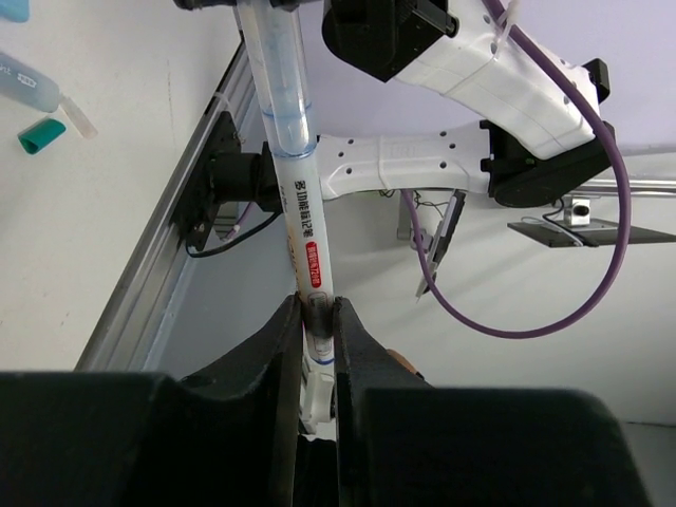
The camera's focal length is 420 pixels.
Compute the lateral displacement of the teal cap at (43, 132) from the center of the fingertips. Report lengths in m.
0.197 m to the left
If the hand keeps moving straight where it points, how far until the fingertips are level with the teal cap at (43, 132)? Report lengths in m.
Roughly 0.160 m
